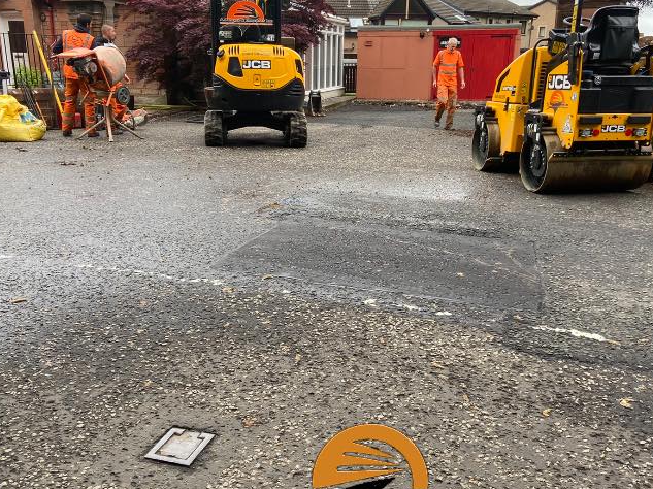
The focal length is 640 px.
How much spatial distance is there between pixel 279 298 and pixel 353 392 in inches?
50.0

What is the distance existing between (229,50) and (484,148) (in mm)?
4633

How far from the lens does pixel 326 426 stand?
272cm

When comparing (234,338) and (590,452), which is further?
(234,338)

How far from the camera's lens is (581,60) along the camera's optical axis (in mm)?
6923

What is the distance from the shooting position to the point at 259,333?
3.60m

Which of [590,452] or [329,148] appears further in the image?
[329,148]

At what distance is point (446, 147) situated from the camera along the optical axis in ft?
40.4

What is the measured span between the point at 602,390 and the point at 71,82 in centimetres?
1153

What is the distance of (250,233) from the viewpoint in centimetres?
563

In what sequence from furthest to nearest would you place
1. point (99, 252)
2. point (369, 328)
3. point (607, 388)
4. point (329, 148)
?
point (329, 148) > point (99, 252) > point (369, 328) > point (607, 388)

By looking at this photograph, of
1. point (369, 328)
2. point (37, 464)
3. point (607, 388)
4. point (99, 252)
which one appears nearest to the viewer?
point (37, 464)

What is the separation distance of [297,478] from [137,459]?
633 millimetres

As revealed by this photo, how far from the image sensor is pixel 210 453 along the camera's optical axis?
2527 millimetres

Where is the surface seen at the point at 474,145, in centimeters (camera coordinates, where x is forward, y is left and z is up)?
(973, -222, 148)

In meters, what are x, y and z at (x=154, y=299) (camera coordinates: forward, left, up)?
(4.09, 1.10, -0.35)

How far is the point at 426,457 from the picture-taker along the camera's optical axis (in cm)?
252

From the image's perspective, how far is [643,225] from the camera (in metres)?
6.22

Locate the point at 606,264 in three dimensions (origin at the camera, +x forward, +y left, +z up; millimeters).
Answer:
(4962, -2143, -155)

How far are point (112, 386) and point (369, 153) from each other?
28.5 ft

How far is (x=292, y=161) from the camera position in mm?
10025

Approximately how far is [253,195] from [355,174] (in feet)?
6.75

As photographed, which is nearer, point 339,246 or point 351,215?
point 339,246
